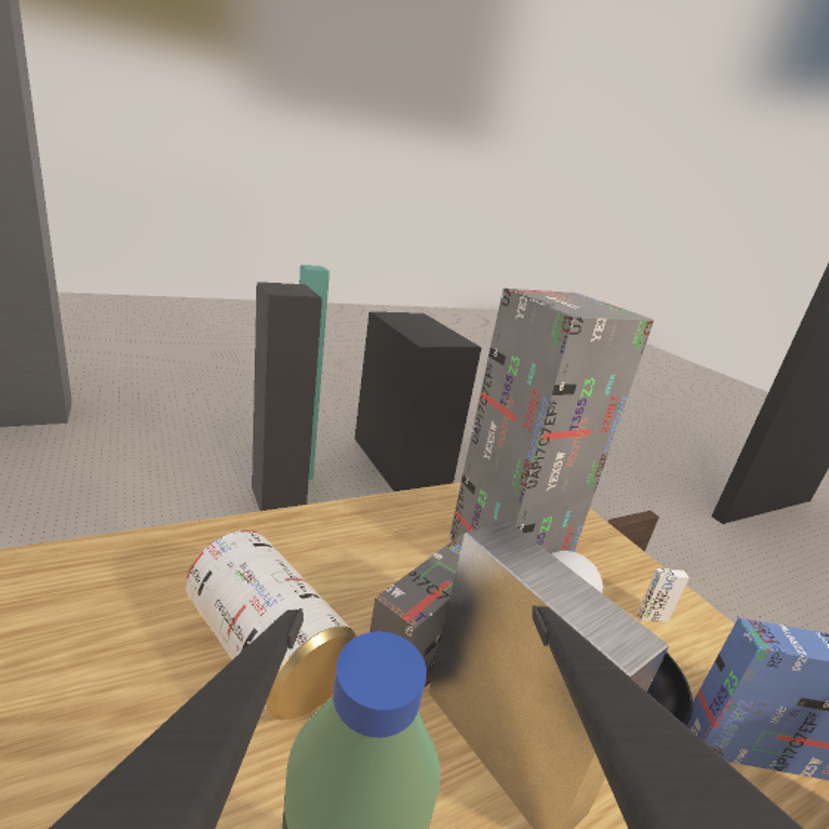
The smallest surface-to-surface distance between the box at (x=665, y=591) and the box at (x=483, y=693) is 6.9 inches.
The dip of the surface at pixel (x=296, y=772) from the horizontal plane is 65°.
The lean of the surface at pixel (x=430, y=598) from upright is 90°.
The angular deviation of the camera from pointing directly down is 66°.
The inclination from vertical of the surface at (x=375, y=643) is 90°.
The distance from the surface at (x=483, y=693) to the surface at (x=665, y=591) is 8.6 inches.
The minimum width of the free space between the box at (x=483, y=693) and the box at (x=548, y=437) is 3.4 inches.
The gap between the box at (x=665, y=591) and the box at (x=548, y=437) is 2.6 inches.
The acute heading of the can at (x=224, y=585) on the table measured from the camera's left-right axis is 46°.
